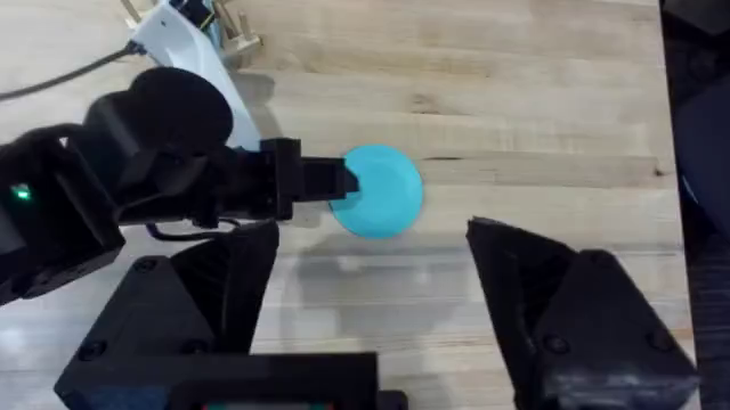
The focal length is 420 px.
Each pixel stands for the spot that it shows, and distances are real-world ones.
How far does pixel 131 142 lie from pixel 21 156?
8.6 cm

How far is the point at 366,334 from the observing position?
19.11 inches

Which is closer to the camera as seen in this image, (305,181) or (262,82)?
(305,181)

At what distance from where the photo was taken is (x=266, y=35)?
1.683 feet

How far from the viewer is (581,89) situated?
0.577m

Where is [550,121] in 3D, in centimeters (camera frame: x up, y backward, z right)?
(10.5, -56.2, 24.3)

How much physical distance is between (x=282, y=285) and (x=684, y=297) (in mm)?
531

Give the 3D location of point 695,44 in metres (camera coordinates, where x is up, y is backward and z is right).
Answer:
(0.610, -1.648, 1.285)

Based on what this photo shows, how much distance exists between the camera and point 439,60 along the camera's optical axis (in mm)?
546

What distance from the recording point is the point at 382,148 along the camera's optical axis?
1.682 feet

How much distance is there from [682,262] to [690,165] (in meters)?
0.642

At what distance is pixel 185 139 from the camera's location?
0.775ft

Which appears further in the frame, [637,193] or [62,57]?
[637,193]

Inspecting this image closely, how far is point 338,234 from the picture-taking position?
1.625ft

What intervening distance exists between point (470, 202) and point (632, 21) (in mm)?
375

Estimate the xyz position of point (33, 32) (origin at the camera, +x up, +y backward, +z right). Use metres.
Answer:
(0.188, -0.469, -0.379)

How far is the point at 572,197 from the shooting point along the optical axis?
0.552 meters

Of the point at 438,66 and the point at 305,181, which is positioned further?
the point at 438,66

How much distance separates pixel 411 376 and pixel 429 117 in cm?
31.7

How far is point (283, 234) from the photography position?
48.4cm

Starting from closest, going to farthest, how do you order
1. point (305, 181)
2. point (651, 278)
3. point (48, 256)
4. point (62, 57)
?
point (48, 256) → point (305, 181) → point (62, 57) → point (651, 278)

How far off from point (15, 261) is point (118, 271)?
243 mm

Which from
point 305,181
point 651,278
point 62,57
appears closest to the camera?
point 305,181
